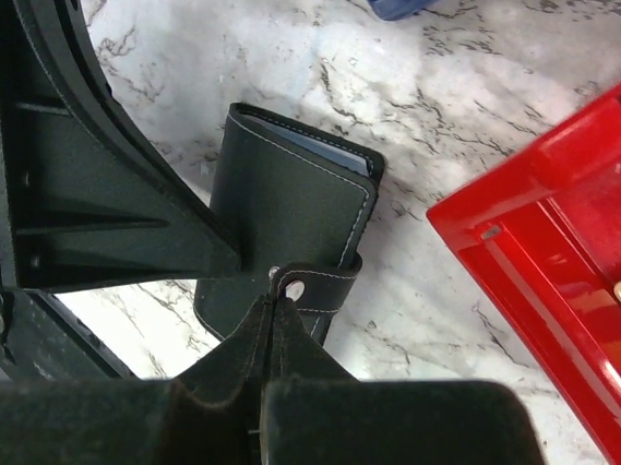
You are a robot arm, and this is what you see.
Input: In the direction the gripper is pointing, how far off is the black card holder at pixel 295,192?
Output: Close to 1.5 in.
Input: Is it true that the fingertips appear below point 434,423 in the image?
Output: Nope.
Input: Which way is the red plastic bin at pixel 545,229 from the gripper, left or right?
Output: Pretty sure it's right.
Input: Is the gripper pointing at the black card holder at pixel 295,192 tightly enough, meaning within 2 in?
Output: Yep.
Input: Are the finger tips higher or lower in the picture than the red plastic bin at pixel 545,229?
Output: In the picture, the finger tips appear lower than the red plastic bin at pixel 545,229.
